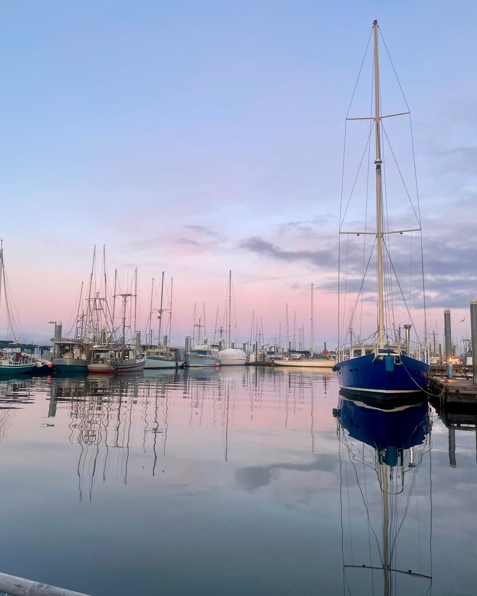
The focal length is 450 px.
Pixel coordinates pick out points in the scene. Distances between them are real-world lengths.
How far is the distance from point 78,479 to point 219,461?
352cm

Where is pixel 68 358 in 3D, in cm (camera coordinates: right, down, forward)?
(-2067, 739, 5516)

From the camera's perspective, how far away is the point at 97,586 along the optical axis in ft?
17.0

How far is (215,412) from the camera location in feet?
69.7

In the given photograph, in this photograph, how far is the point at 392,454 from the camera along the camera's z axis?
12.4 meters

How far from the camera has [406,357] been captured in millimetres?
25531

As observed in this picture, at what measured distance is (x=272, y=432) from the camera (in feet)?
52.5

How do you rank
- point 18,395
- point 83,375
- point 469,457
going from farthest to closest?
1. point 83,375
2. point 18,395
3. point 469,457

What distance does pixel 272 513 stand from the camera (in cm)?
781

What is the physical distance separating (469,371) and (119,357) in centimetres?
4219

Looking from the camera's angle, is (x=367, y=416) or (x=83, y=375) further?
(x=83, y=375)

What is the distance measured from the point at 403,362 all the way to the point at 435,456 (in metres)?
13.6

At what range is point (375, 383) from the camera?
2578 centimetres

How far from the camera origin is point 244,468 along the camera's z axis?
1082 cm

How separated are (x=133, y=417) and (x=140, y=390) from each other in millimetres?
14206

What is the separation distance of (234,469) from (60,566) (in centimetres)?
546

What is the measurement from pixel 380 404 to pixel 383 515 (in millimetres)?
19314

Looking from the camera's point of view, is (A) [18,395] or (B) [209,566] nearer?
(B) [209,566]

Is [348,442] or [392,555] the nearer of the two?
[392,555]

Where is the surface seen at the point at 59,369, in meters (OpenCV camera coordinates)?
(-21.66, 8.65, 54.94)

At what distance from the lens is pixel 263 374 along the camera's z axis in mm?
71500

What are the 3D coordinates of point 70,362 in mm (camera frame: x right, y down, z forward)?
(-20347, 7813, 54719)

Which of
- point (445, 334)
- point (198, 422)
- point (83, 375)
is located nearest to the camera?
point (198, 422)
